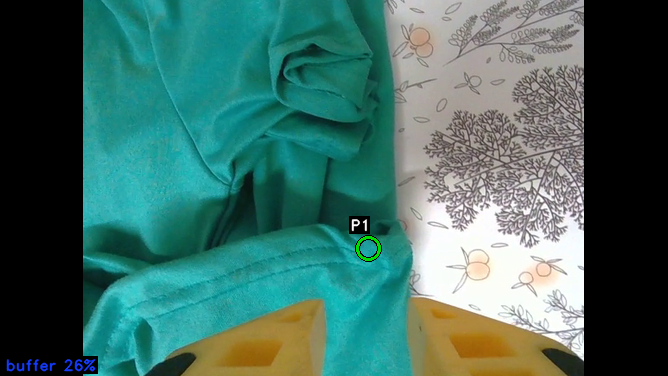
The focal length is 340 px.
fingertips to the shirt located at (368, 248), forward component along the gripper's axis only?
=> Approximately 4.8cm.
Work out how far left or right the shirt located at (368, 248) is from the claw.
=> It comes to 0.2cm right.
